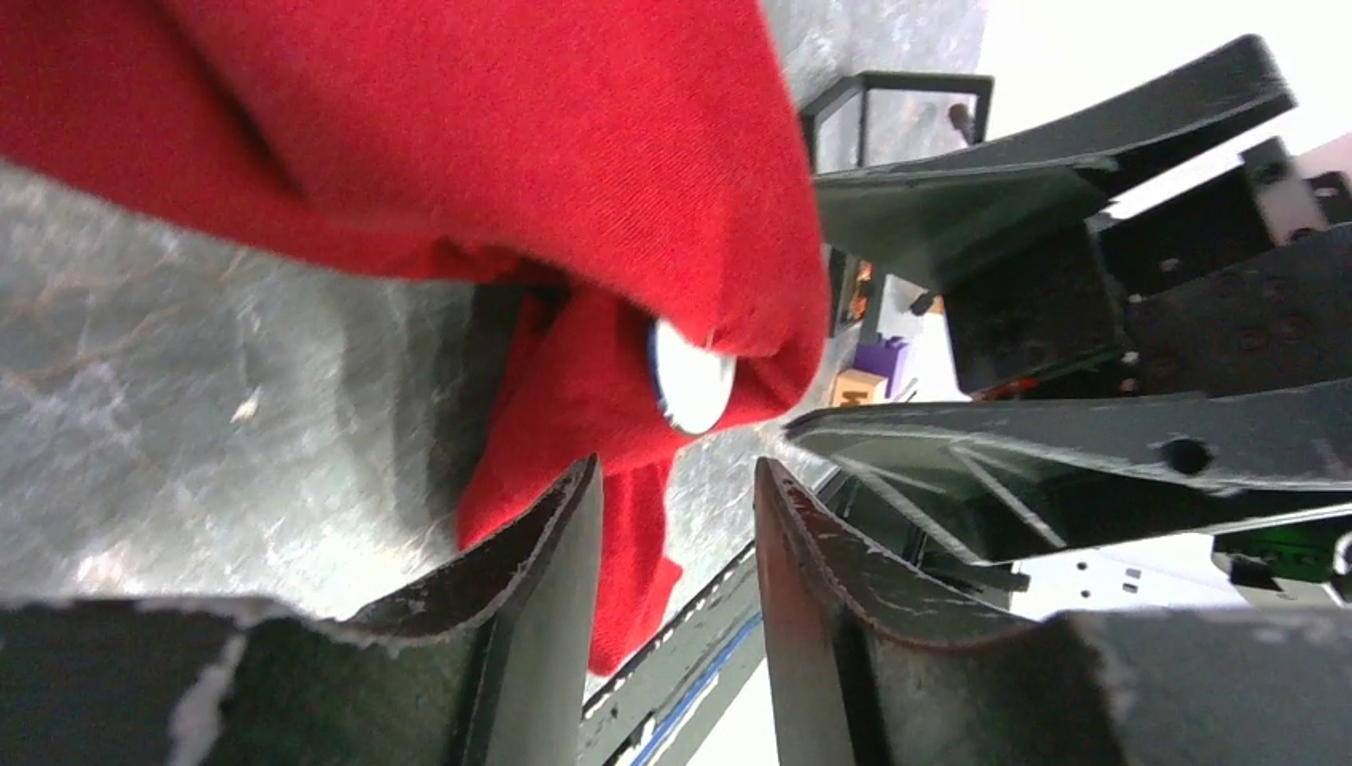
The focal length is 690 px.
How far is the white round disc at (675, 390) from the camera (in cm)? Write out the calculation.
Actual size ≈ 1.7 cm
Edge pixels: (663, 414), (699, 348)
Size in the image = sqrt((699 - 663)^2 + (414 - 348)^2) = 75 px
Distance = focal length * actual size / size in the image = 690 * 1.7 / 75 = 15.6 cm
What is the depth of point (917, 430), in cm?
14.9
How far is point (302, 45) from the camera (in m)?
0.083
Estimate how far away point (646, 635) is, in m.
0.280
